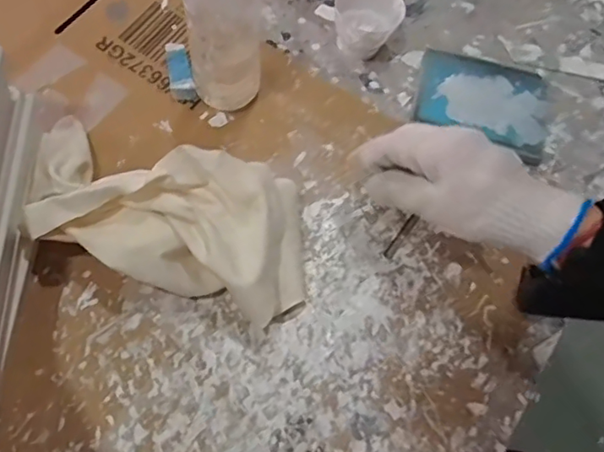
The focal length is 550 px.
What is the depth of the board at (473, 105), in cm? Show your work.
Endpoints: (417, 89), (547, 123)
Actual size ≈ 12.6 cm
Apparent size = √((547 − 417)² + (123 − 89)²) = 134 px
Distance from the camera = focal length × actual size / apparent size = 550 × 12.6 / 134 = 51.7 cm
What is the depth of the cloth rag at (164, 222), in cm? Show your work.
Endpoints: (36, 157), (303, 263)
Actual size ≈ 22.1 cm
Apparent size = √((303 − 36)² + (263 − 157)²) = 287 px
Distance from the camera = focal length × actual size / apparent size = 550 × 22.1 / 287 = 42.4 cm
